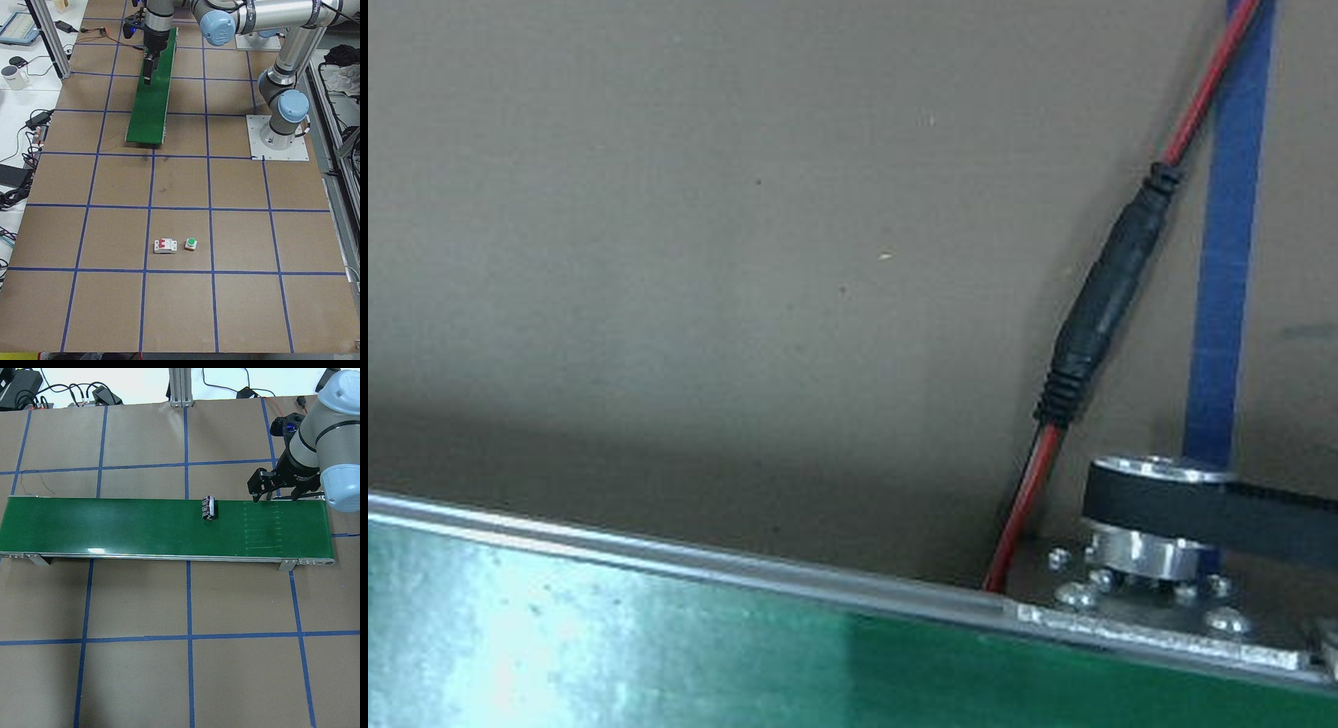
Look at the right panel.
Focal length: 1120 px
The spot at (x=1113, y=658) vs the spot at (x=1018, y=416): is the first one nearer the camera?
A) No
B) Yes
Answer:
B
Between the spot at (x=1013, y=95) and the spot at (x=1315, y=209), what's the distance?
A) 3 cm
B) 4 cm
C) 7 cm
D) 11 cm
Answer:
C
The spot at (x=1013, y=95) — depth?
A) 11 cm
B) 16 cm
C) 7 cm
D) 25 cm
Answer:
D
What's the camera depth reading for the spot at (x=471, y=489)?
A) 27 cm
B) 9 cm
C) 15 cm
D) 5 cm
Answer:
A
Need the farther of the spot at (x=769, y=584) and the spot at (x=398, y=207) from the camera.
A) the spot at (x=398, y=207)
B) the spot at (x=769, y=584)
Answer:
A
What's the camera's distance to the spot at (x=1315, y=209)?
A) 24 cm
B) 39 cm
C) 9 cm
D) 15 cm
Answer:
A
